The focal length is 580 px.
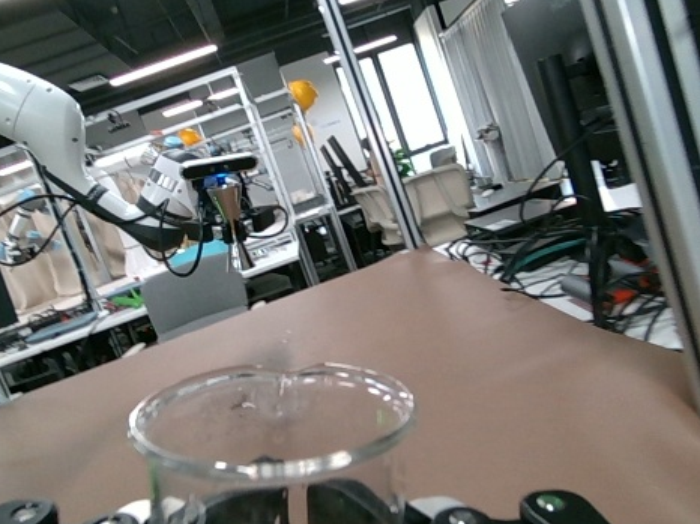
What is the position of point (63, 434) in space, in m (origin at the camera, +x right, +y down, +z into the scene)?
(-0.501, 0.302, 1.009)

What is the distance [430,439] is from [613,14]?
15.44 inches

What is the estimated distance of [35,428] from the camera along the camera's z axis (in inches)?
43.93

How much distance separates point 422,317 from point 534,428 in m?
0.44

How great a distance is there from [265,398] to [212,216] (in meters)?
0.70

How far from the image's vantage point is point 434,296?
1.04 m

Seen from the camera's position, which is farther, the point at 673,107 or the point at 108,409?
the point at 108,409

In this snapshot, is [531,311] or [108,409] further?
[108,409]

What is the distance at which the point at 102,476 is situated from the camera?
2.452 feet

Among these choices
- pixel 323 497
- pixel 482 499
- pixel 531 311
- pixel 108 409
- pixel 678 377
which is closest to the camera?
pixel 323 497

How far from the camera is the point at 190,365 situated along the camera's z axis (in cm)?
118.0

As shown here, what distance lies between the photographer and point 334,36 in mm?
1442

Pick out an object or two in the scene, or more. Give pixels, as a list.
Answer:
- clear glass beaker (268, 469)

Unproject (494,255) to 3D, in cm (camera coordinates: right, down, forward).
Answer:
(28.4, -1.2, 114.6)

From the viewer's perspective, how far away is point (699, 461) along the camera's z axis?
0.40 metres

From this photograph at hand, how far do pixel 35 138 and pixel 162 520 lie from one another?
2.610 feet

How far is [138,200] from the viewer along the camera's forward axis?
2.637ft

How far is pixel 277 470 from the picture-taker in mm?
91
